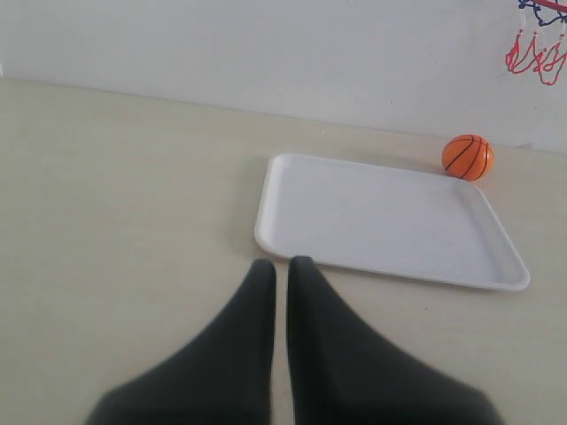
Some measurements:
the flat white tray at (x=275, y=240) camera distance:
41.8 cm.
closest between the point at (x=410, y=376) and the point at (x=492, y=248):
The point at (x=410, y=376).
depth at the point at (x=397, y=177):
55.2 cm.
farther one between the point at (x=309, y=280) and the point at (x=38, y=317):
The point at (x=38, y=317).
